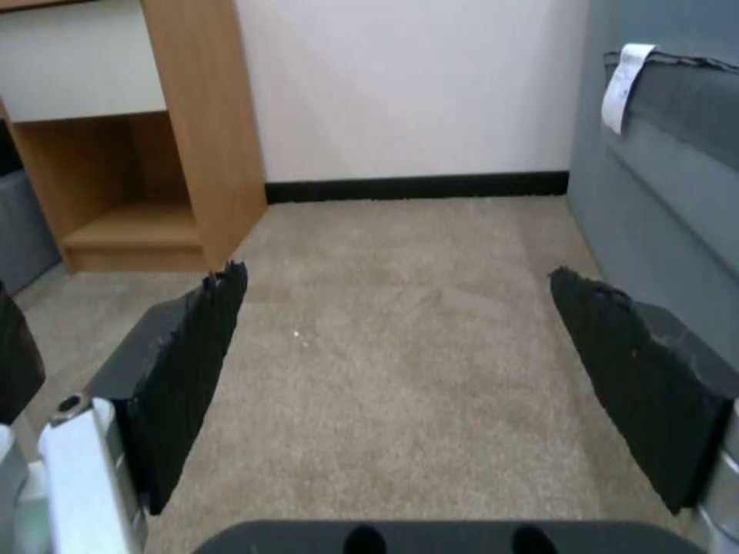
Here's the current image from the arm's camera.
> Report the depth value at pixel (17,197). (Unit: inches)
About 34.2 inches.
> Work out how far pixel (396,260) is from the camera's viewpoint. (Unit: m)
About 0.814 meters.
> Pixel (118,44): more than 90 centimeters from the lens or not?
Nope.
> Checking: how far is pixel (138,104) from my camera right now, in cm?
About 72.5 centimeters.
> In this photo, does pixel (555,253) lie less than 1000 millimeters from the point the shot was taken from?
Yep.
